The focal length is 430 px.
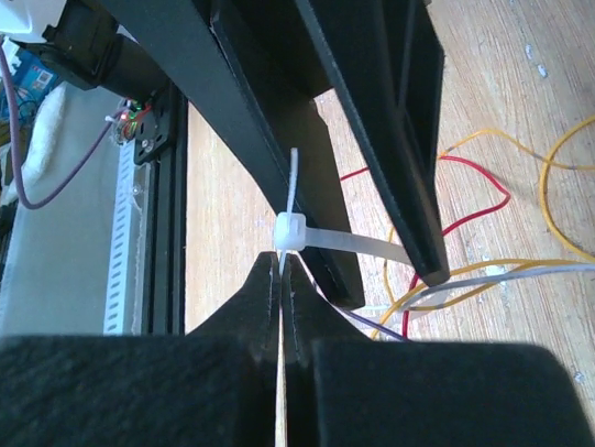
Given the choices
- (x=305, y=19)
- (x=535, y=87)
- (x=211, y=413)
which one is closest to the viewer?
(x=211, y=413)

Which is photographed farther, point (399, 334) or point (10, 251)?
point (10, 251)

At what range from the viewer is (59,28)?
401 millimetres

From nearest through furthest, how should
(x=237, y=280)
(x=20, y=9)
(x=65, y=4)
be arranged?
(x=237, y=280) → (x=20, y=9) → (x=65, y=4)

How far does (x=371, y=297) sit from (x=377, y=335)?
2.1 cm

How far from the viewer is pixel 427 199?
0.344ft

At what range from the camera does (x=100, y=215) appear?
0.523 m

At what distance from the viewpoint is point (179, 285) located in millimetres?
377

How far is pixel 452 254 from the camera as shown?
0.737 ft

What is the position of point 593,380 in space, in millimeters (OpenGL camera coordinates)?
(118, -62, -173)

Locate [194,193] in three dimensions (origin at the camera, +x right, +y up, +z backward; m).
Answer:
(-0.097, 0.029, -0.405)

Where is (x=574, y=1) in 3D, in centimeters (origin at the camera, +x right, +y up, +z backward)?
(14.2, 11.3, -21.7)

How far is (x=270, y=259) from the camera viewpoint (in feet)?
0.443

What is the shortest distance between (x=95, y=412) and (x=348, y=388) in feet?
0.059

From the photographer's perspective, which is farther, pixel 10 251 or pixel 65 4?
pixel 10 251

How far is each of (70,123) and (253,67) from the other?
2.353 ft

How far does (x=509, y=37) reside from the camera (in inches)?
9.25

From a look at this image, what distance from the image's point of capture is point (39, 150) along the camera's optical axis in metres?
0.734

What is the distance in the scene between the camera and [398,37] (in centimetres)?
10.9

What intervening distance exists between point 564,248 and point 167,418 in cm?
20.6

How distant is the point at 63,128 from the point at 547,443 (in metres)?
0.837

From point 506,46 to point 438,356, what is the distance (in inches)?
9.89

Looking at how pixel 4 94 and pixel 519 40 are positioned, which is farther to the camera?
pixel 4 94
